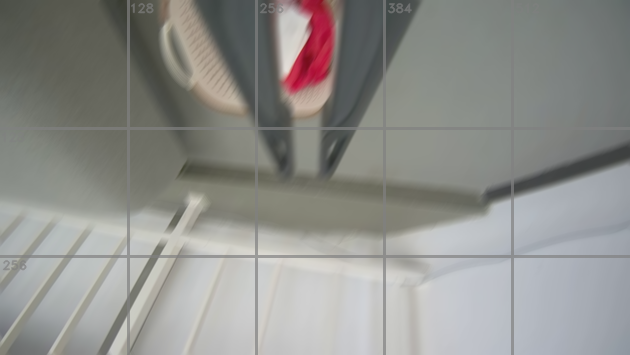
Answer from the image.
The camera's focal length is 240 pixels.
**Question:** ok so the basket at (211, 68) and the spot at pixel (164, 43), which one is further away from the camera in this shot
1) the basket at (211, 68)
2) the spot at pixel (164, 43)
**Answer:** 1)

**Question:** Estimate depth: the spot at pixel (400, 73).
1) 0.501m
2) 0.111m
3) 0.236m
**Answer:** 1)

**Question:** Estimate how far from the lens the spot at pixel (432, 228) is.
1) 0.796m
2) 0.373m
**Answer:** 1)

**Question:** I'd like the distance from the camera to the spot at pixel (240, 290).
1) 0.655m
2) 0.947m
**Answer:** 2)

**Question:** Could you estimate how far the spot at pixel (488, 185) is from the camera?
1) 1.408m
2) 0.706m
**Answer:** 2)

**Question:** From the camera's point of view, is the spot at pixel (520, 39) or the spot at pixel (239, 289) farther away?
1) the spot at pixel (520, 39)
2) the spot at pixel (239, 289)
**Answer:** 2)

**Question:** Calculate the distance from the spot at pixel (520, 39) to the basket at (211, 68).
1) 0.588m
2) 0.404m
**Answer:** 1)

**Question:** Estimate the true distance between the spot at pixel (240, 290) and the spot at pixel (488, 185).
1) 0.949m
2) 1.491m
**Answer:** 1)

